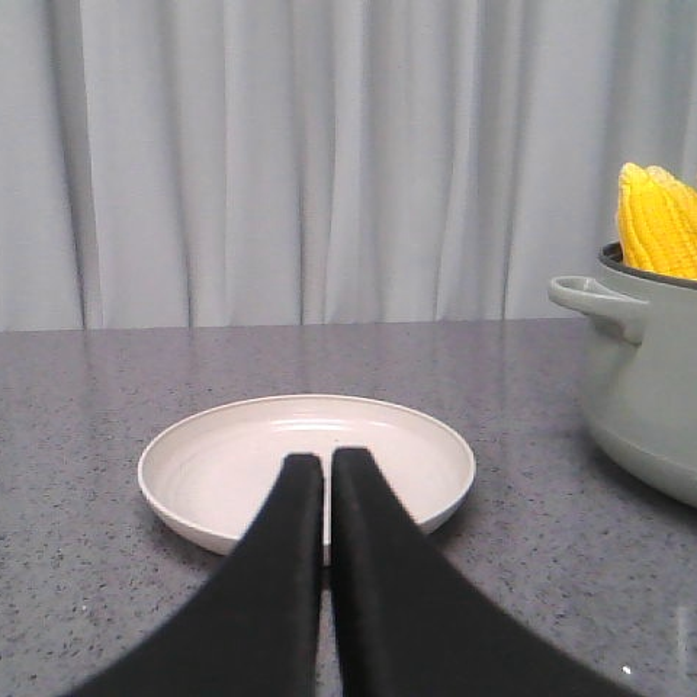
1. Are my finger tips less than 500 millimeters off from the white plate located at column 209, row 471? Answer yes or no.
Yes
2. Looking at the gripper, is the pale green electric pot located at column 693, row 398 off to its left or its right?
Right, as far as I can tell.
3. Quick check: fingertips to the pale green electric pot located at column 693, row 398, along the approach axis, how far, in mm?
Something like 230 millimeters.
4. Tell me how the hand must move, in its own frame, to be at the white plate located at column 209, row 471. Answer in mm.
In the end effector's own frame, reaching the white plate located at column 209, row 471 takes a move of 65 millimeters left, 178 millimeters down and 276 millimeters forward.
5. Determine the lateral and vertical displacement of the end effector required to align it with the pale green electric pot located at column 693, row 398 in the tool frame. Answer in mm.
The gripper should go 195 millimeters right and 105 millimeters down.
